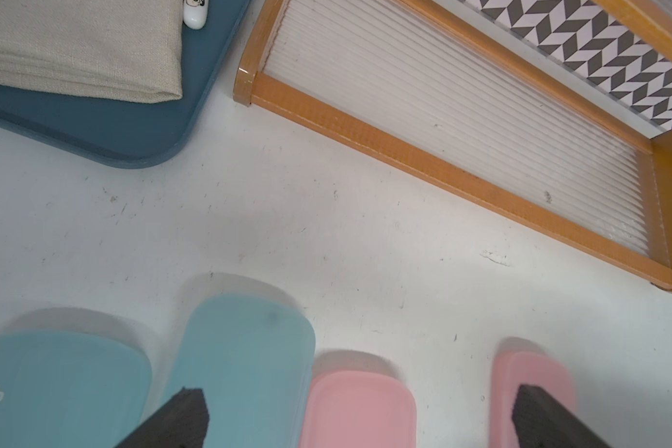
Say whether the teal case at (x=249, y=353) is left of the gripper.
yes
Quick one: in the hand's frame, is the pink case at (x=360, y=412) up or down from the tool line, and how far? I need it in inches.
4.7 down
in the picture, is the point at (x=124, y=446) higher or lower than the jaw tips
lower
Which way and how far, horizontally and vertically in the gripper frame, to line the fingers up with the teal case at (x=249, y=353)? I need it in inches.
2.3 left / 3.0 down
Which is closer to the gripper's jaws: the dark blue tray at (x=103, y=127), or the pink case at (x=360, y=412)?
pink case
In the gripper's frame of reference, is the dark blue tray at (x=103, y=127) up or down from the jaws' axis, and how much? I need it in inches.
1.5 up
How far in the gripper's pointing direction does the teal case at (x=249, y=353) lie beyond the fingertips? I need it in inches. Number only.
3.1
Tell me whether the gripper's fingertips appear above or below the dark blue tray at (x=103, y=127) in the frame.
below
